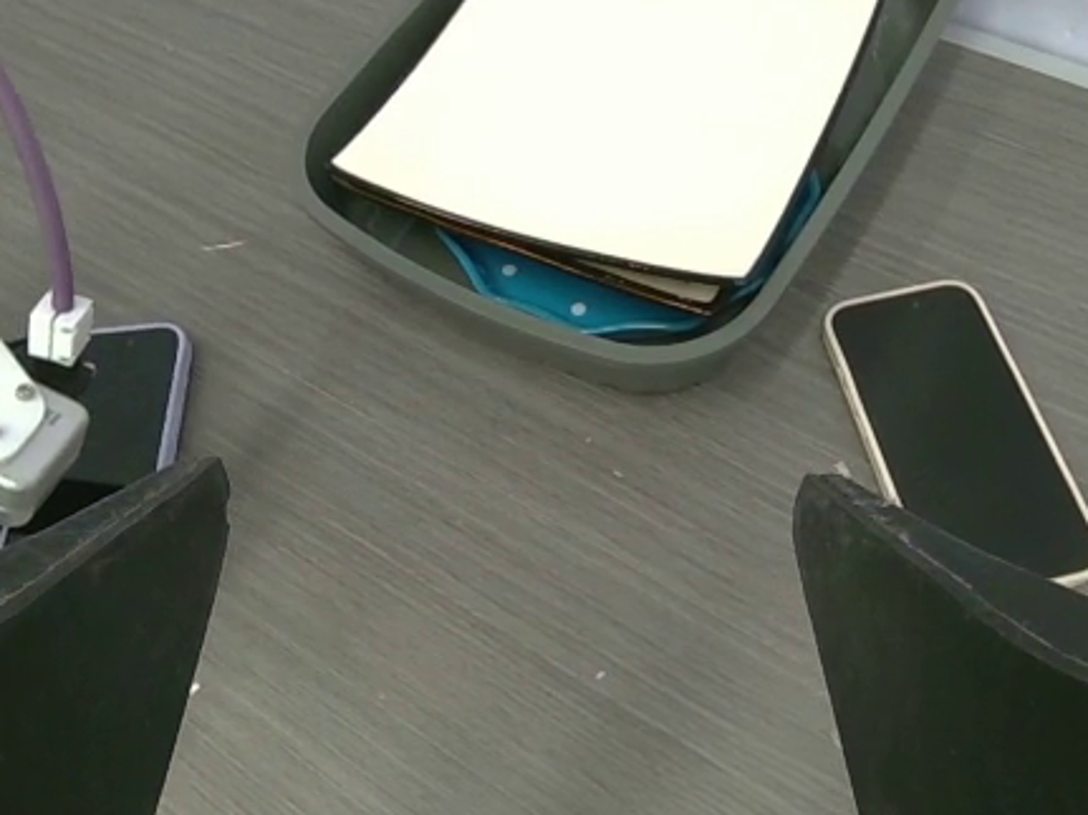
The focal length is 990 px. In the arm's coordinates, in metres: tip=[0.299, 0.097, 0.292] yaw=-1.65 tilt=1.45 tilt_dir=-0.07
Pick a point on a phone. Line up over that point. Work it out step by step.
Phone: pixel (960, 445)
Going straight down, the gripper lands at: (582, 806)
Error right in the picture ≈ 0.169 m
Error up in the picture ≈ 0.140 m
Picture right, in the arm's axes = (cos(yaw), sin(yaw)) = (cos(-1.65), sin(-1.65)) = (-0.079, -0.997)
Picture up, in the arm's axes = (-sin(yaw), cos(yaw)) = (0.997, -0.079)
Move = error right × picture right + error up × picture up = 0.169 × (-0.079, -0.997) + 0.140 × (0.997, -0.079) = (0.126, -0.180) m
Target = tip + move = (0.299, 0.097) + (0.126, -0.180) = (0.425, -0.083) m
Length of the move = √(0.126² + (-0.180)²) = 0.220 m
Lined up to begin with (within 0.02 m)? 0.220 ≥ 0.02, so no
